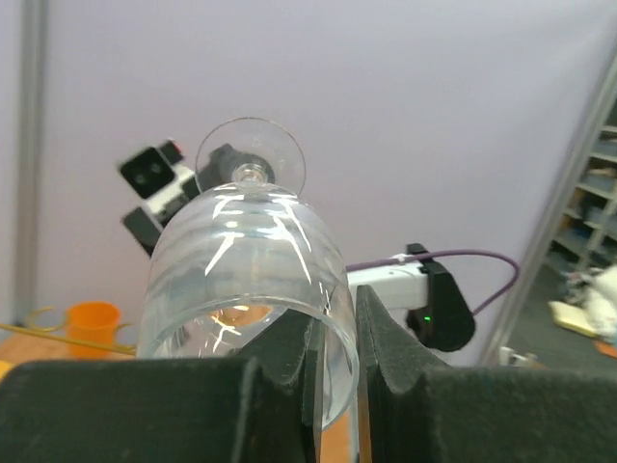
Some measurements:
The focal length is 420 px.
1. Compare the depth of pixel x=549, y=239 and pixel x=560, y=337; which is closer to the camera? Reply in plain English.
It's pixel x=549, y=239.
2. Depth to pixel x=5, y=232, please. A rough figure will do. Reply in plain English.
It's about 33 inches away.
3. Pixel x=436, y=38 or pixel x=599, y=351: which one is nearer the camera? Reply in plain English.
Going with pixel x=436, y=38.
